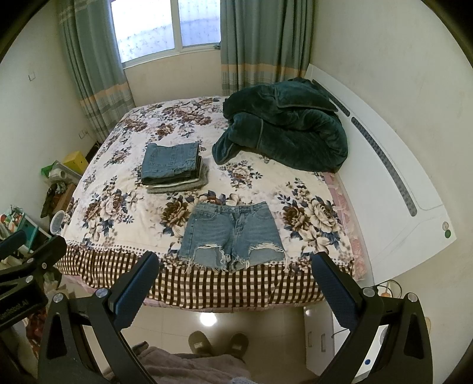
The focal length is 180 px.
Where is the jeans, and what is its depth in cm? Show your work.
Location: (225, 237)
Opposite edges: (183, 237), (279, 235)
Apparent span = √((279 − 183)² + (237 − 235)²) = 96 px
True span ≈ 41.8 cm
Distance = focal length × true span ÷ apparent span = 180 × 41.8 ÷ 96 = 78.4 cm
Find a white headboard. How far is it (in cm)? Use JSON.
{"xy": [378, 175], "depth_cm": 68.7}
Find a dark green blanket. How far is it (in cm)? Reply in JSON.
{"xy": [288, 120], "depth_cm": 95.8}
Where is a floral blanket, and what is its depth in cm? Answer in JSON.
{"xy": [114, 221], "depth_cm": 80.2}
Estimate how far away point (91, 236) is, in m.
0.743
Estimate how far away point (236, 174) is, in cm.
99.8
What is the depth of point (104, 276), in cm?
62.8
